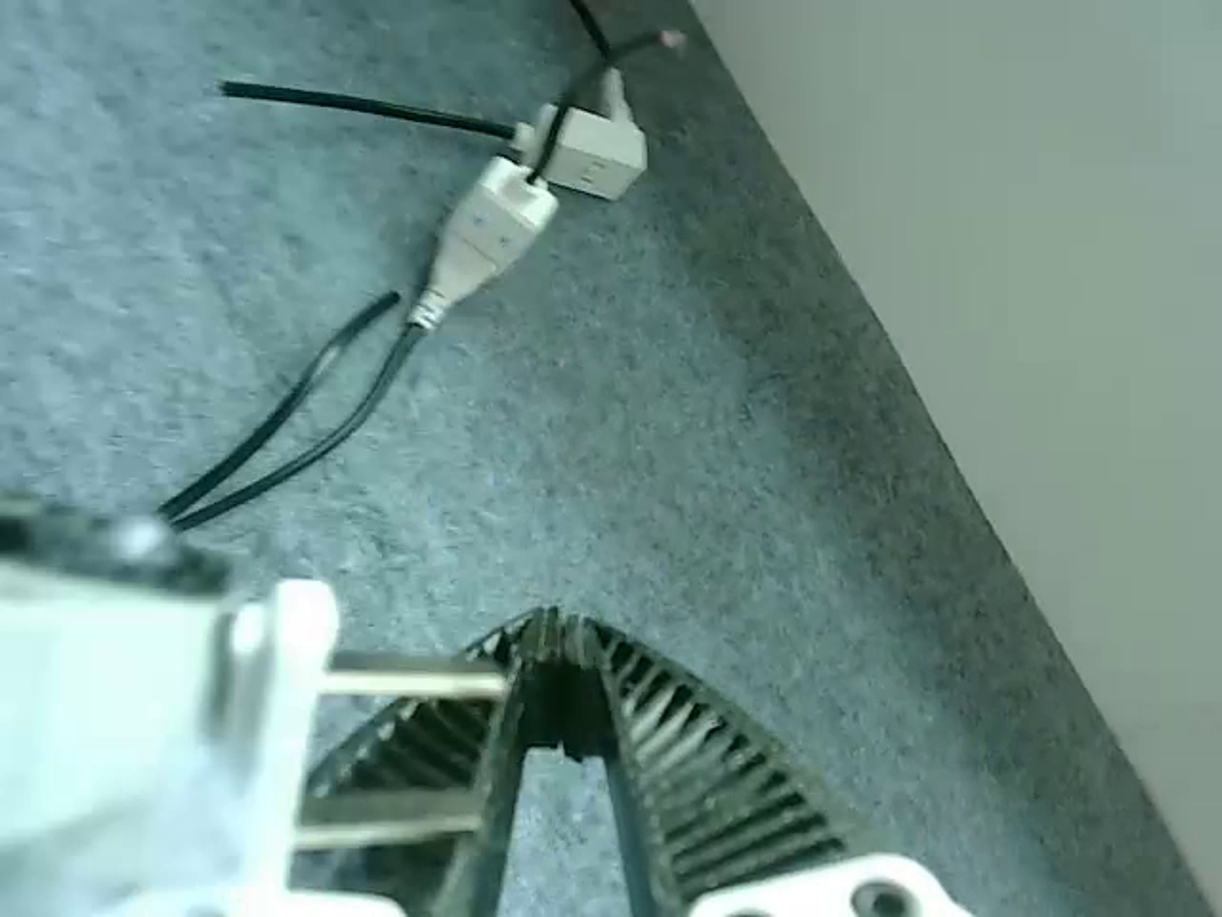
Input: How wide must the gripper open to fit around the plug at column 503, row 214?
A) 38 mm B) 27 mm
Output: B)
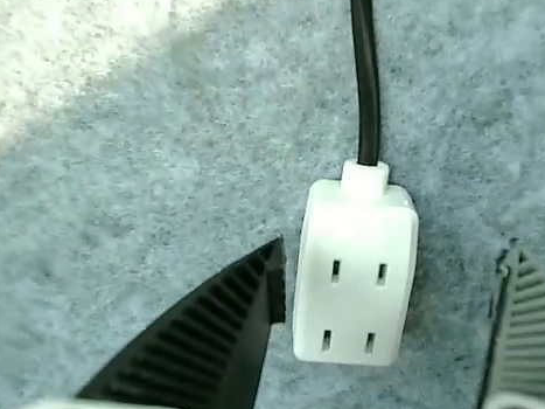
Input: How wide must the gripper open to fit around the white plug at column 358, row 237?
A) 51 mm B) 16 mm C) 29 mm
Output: C)
